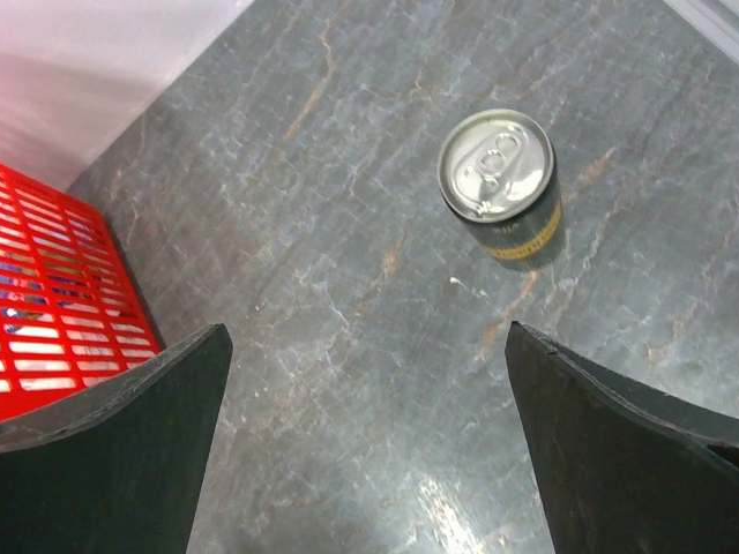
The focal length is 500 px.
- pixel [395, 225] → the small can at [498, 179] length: 19 cm
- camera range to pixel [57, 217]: 48 cm
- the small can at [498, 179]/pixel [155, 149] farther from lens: pixel [155, 149]
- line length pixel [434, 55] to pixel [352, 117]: 9 cm
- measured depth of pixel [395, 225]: 41 cm
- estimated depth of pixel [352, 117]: 45 cm
